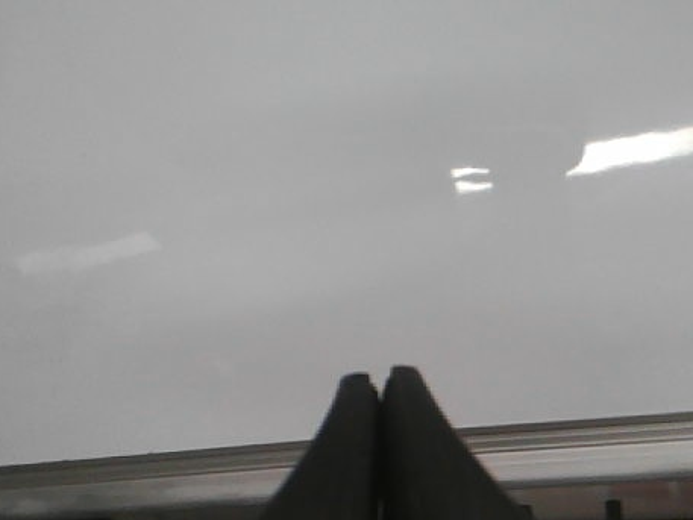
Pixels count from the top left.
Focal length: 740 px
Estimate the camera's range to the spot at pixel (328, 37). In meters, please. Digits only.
0.243
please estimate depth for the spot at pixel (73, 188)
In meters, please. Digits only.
0.276
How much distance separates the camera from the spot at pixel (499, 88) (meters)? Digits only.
0.243
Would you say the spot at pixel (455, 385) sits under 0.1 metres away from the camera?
nope
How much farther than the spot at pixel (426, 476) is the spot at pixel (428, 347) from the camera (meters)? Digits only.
0.175
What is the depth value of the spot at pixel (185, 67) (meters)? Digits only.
0.253
